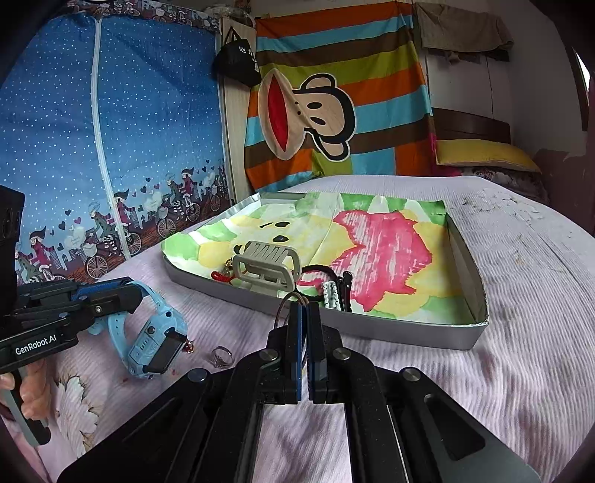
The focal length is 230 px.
Which one is less deep in the scene, the surface at (252,139) or the surface at (164,201)?

the surface at (164,201)

Measure how far the surface at (408,181) and the surface at (252,139) are from each other.

47 inches

Measure the straight-line distance from the surface at (413,212) to the surface at (230,135).

51 inches

